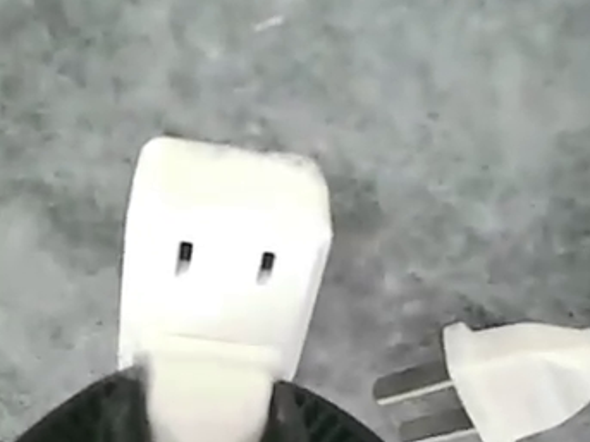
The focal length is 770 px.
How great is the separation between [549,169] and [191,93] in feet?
0.18

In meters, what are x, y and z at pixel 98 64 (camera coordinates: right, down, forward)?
(-0.029, -0.023, 0.116)

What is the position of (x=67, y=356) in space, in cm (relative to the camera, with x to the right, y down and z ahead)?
(-4.4, 2.6, 14.9)

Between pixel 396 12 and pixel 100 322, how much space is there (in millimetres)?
77

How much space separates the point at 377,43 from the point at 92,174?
0.05m

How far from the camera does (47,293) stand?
140 mm

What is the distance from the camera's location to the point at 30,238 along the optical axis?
13.4cm

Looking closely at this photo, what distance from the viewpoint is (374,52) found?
11.3 cm

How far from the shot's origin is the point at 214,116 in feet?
0.40

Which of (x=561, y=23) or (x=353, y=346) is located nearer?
(x=561, y=23)

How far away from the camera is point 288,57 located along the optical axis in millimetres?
114

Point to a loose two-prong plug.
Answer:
(535, 377)

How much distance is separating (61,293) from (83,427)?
0.04 metres

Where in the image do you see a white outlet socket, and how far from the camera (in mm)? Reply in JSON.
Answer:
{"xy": [222, 257], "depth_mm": 126}

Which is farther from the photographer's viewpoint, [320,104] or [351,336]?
[351,336]

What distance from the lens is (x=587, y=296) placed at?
0.13 m

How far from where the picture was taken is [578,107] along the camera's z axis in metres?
0.12

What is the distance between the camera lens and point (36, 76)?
0.12 meters
